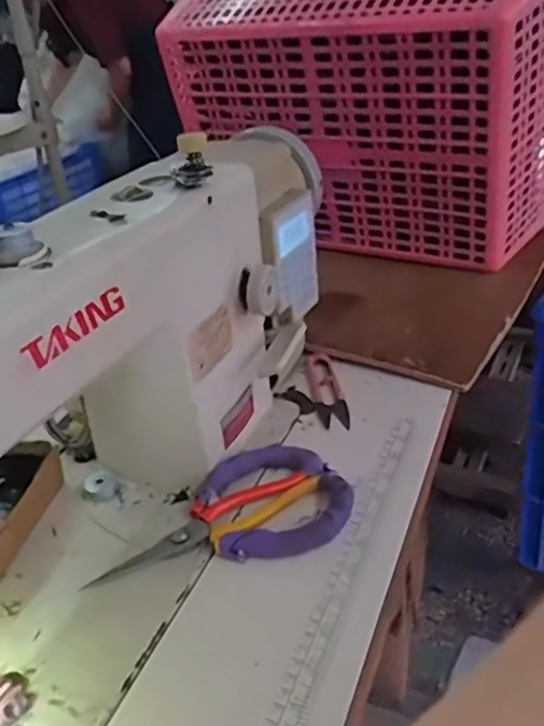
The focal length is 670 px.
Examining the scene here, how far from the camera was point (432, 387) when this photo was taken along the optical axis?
62.2cm

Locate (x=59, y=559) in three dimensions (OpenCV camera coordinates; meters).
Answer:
(-0.149, 0.138, 0.461)

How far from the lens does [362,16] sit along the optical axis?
68.6cm

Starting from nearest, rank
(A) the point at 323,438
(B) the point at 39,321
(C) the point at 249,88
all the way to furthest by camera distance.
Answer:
1. (B) the point at 39,321
2. (A) the point at 323,438
3. (C) the point at 249,88

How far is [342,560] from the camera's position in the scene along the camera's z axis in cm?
45.0

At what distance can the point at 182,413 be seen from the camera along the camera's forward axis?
1.592 ft

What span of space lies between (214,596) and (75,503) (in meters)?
0.15

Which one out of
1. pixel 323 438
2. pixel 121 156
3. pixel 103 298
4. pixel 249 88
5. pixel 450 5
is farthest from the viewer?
pixel 121 156

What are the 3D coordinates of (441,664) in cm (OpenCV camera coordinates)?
(30.1, 53.8, 120.1)

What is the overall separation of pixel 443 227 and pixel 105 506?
51.7 centimetres

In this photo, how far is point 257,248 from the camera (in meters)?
0.53

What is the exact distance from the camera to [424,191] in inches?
30.68

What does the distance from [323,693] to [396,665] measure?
888 millimetres

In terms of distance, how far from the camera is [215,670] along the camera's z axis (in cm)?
38.2

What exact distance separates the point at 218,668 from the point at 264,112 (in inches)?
25.40

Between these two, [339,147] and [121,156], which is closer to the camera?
[339,147]

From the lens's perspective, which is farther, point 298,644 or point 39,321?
point 298,644

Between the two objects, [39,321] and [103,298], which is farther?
[103,298]

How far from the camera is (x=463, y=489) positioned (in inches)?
60.46

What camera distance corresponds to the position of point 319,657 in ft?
1.28

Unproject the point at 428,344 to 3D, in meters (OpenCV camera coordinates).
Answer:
(0.158, -0.019, 0.685)

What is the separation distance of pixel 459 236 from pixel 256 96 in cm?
29.3

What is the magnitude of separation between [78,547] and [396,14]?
57.8 cm
